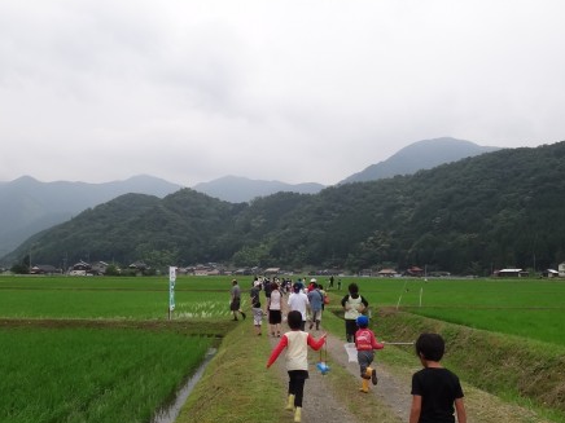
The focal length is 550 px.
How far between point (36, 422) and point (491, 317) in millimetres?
15850

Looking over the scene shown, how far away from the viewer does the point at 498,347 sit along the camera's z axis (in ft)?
44.6

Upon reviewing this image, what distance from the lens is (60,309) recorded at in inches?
1088

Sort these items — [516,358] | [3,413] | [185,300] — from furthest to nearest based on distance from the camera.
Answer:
[185,300], [516,358], [3,413]

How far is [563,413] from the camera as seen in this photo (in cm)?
969

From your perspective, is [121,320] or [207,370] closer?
[207,370]

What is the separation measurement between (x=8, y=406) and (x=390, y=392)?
21.2 feet

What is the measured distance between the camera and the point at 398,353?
49.0 ft

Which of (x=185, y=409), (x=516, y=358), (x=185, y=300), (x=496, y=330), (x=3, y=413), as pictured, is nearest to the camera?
(x=3, y=413)

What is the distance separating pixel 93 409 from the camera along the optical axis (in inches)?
372

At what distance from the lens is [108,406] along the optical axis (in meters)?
9.55

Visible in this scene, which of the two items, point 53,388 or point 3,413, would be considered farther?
point 53,388

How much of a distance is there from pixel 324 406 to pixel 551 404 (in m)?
4.48

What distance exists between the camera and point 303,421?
804 cm

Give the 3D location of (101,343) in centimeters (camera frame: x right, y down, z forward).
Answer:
(-557, 408, 1700)

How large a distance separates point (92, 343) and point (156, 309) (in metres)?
11.3

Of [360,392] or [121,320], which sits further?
[121,320]

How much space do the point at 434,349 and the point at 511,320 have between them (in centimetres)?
1559

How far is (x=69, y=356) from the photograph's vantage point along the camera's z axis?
14180 millimetres

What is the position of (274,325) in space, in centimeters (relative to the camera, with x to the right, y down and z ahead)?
(-28, 372, 1799)

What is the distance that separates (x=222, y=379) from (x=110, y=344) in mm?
6671

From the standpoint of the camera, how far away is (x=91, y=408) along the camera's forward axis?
956 centimetres

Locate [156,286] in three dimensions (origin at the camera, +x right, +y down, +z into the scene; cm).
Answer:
(-1259, 752, 5499)
